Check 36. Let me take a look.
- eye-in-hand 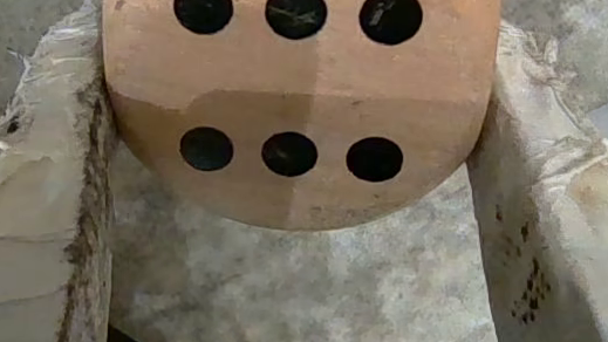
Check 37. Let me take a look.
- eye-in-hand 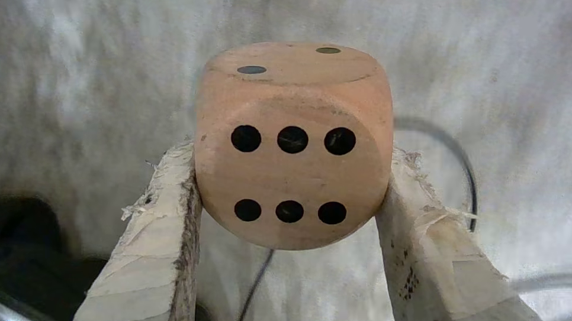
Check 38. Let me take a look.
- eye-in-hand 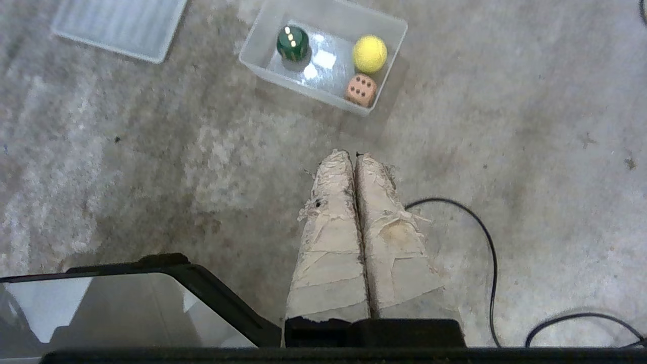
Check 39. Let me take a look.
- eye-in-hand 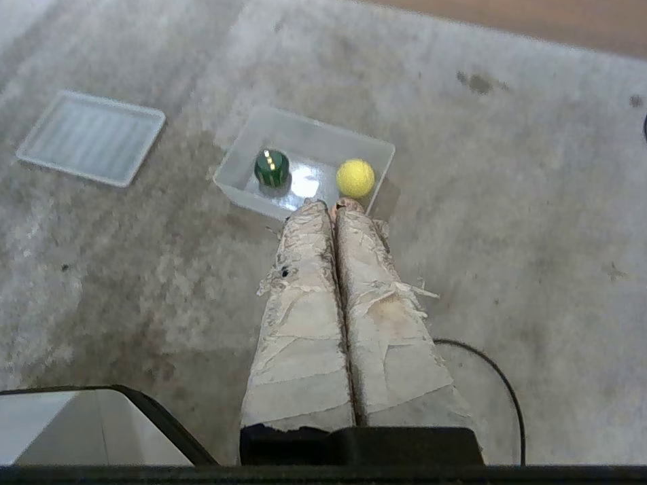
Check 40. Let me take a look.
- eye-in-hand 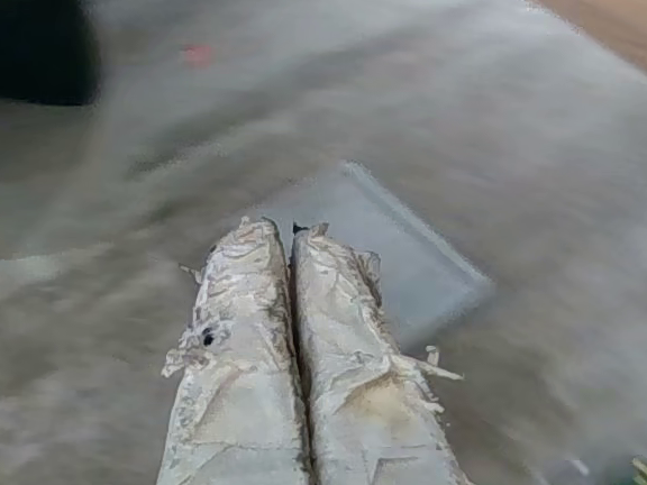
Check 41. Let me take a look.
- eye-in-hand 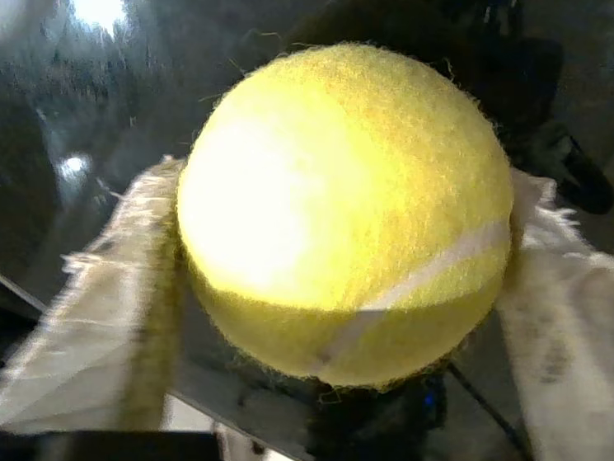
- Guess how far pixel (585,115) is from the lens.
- Maybe 12.2 cm.
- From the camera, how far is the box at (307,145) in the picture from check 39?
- Depth: 82.7 cm.
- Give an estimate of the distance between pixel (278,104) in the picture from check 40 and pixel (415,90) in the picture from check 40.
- That's roughly 19.4 cm.
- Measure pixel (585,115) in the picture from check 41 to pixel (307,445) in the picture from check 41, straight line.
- Close to 14.9 cm.
